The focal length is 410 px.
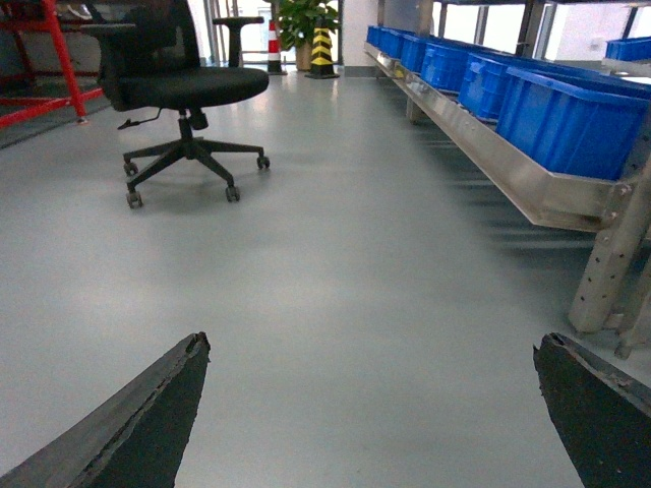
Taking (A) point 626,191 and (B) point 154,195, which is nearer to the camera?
(A) point 626,191

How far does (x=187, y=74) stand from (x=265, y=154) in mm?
599

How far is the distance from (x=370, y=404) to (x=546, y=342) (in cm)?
72.6

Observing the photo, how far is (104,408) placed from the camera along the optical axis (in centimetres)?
7.5

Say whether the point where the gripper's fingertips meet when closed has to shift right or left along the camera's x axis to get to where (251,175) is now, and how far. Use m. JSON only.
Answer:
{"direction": "left", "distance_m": 0.376}

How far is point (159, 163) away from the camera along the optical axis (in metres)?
1.59

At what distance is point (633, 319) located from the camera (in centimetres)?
83.0

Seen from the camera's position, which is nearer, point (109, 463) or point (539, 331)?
point (109, 463)

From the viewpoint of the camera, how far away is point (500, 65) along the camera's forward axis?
1139mm

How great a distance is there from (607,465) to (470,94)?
4.704ft

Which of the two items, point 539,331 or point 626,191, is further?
point 539,331

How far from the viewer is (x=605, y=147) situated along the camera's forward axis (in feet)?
2.58

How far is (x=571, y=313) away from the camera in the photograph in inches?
36.79

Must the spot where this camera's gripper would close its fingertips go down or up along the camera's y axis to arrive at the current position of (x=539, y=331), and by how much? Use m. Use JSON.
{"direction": "down", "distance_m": 0.161}

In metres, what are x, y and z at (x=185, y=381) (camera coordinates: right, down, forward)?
(-0.033, 0.028, 0.089)

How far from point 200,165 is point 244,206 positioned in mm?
547

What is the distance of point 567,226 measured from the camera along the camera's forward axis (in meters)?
0.85

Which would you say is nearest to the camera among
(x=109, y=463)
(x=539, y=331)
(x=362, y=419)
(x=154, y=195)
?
(x=109, y=463)

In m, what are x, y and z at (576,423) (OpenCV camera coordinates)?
(0.051, 0.036, 0.084)

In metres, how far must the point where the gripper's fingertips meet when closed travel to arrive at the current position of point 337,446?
0.67

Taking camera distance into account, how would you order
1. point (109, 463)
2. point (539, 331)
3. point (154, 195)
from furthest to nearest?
point (154, 195) > point (539, 331) > point (109, 463)

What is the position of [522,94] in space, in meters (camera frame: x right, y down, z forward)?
(0.443, -0.377, 0.952)

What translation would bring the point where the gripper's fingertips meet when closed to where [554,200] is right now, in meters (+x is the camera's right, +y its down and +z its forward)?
(0.426, -0.127, 0.696)

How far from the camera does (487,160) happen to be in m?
1.05

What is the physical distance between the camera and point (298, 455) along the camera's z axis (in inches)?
26.78

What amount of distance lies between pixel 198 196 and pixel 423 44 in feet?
4.07

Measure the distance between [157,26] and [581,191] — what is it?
5.264ft
